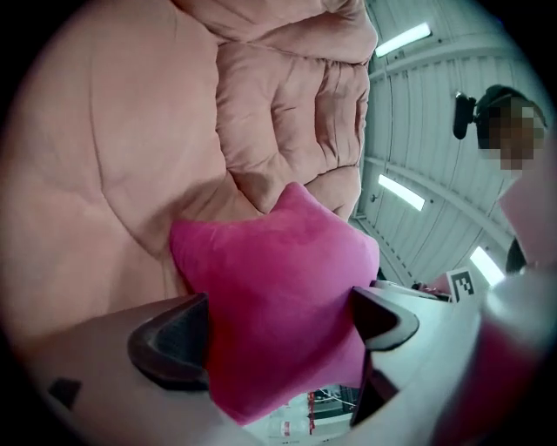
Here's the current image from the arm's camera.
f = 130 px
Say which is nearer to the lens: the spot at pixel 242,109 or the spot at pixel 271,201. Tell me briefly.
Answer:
The spot at pixel 242,109 is nearer.
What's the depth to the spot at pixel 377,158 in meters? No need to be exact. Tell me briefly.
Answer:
I'd say 2.6m.
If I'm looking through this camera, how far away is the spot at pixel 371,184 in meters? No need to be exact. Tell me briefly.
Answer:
3.0m or so.
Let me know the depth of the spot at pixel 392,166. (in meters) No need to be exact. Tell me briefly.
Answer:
Around 2.0m.
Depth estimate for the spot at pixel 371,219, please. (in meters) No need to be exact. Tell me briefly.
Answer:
Around 3.4m.
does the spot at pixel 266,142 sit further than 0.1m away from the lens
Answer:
yes
